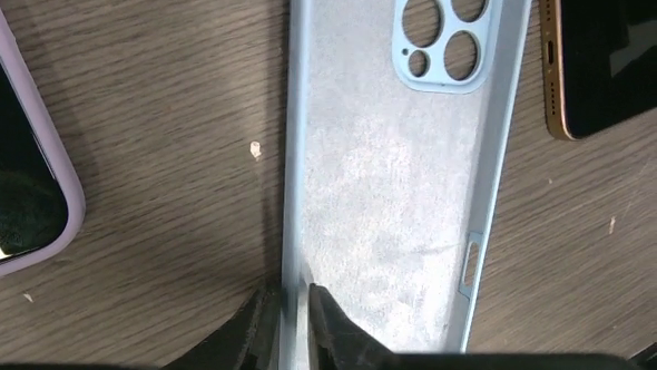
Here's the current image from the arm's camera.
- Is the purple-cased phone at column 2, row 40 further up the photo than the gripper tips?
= yes
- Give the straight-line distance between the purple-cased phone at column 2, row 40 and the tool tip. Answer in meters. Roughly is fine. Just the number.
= 0.10
